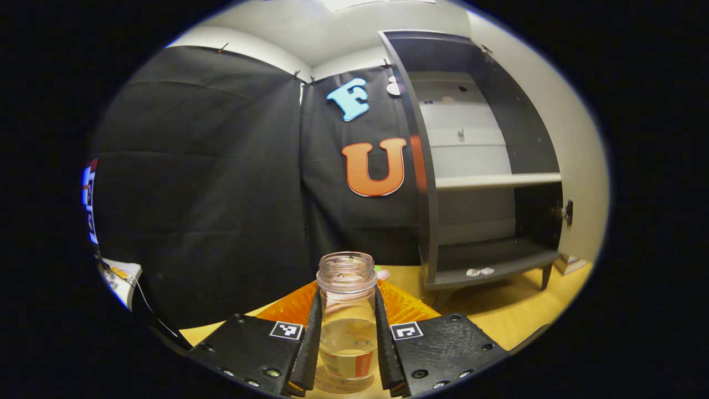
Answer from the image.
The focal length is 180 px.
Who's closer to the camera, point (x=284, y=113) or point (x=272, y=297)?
point (x=272, y=297)
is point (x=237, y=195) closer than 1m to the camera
yes
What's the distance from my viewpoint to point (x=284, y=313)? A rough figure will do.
approx. 0.07m
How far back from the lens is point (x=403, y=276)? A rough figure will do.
approx. 0.55m
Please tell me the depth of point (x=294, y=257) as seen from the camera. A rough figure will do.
approx. 0.77m
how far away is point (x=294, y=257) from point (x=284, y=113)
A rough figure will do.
approx. 0.86m
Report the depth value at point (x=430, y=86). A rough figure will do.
approx. 0.51m
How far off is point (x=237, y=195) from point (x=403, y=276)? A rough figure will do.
approx. 0.73m
